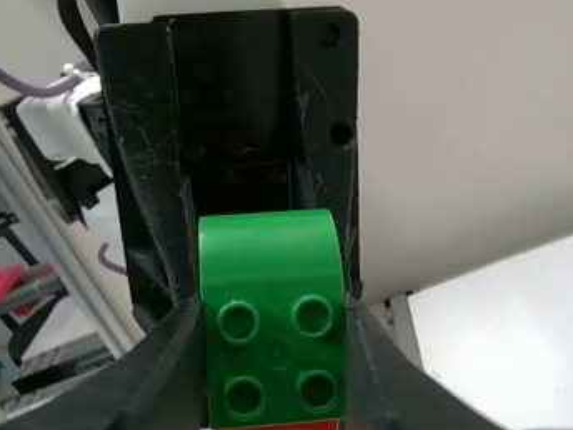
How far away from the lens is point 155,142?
20.0cm

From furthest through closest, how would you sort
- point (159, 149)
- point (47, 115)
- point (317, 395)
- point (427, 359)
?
point (427, 359) > point (47, 115) > point (159, 149) > point (317, 395)

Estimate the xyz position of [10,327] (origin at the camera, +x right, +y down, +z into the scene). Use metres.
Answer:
(-0.617, 0.253, 1.467)

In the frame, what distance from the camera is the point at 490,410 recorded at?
0.573 m

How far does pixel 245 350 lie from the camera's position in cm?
13.9

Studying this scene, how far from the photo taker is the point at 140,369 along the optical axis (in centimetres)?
10.0

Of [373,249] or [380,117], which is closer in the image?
[380,117]

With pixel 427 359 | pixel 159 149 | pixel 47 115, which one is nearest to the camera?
pixel 159 149

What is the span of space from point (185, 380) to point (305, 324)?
3.5 cm

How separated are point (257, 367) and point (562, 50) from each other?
0.699m

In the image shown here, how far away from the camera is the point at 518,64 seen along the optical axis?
0.733 m

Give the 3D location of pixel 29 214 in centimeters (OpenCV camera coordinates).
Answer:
(-30.6, -0.1, 78.4)

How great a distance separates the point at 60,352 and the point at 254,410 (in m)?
1.028

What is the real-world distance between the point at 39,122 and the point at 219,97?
1.138 feet

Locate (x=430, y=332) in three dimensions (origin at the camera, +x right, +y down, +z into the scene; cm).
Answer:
(15.8, 12.9, 71.1)

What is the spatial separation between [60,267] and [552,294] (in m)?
0.576

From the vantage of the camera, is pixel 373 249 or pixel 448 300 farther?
pixel 373 249

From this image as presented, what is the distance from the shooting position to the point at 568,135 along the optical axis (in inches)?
29.97

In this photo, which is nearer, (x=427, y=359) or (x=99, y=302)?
(x=427, y=359)

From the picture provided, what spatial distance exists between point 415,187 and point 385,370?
71.3 cm

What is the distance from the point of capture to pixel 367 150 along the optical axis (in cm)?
78.1

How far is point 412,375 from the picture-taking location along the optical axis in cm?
9.7

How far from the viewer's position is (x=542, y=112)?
75.3cm
